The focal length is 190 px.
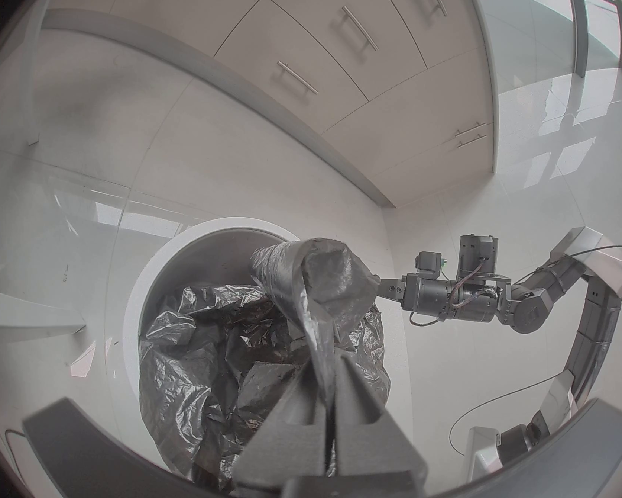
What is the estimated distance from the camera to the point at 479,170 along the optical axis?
0.801 metres

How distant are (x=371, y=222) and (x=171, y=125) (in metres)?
1.012

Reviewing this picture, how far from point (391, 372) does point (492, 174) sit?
4.083ft

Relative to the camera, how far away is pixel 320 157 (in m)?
0.865

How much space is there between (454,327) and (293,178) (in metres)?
1.090

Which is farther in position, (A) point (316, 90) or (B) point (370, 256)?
(B) point (370, 256)

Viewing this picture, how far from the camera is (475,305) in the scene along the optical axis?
198mm

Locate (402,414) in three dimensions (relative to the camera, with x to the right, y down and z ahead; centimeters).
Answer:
(48.6, 91.7, 77.2)

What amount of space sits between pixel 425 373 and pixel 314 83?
145.2cm

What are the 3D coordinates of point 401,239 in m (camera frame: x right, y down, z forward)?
(0.581, -0.064, 1.158)

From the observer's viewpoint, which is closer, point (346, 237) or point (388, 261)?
point (346, 237)

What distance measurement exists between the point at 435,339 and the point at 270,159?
1.193 metres

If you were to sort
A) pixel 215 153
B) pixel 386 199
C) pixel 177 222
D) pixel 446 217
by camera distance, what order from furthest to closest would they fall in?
pixel 386 199 → pixel 446 217 → pixel 215 153 → pixel 177 222

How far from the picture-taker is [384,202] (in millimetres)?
1232

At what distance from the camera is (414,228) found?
110.4 centimetres

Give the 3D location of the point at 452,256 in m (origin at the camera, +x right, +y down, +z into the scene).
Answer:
(0.797, 0.042, 0.919)

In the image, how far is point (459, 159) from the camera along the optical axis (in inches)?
29.47

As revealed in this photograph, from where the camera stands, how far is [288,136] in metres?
0.724

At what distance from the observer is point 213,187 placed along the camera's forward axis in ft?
1.430

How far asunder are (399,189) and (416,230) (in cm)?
28.6

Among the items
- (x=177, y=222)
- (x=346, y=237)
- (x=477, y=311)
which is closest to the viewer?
(x=477, y=311)

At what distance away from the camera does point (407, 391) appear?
86.8cm
